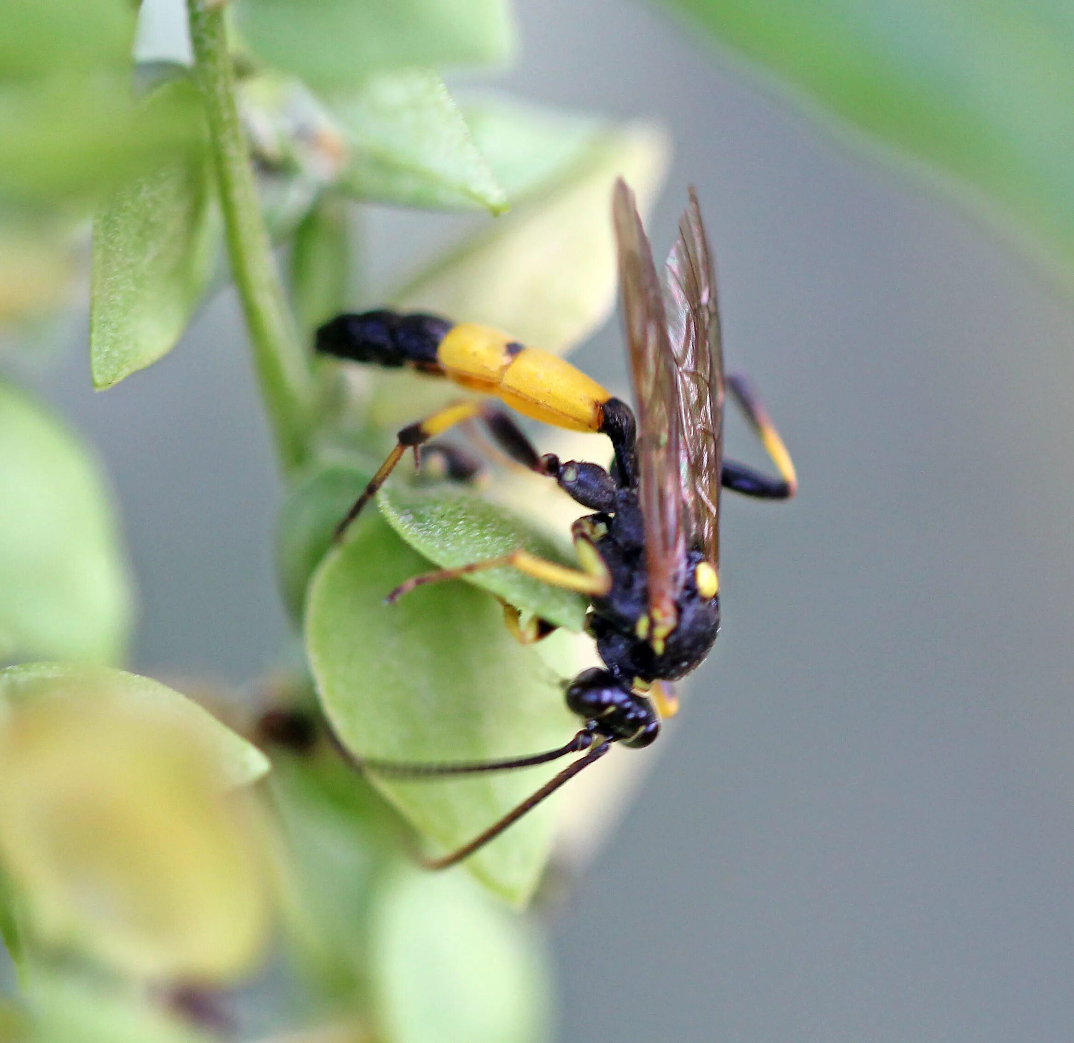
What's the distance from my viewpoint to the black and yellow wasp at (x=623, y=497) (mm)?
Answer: 50
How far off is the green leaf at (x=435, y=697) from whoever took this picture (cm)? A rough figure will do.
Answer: 4
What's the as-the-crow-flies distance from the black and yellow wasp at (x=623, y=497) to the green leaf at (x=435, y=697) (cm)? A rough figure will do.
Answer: 1
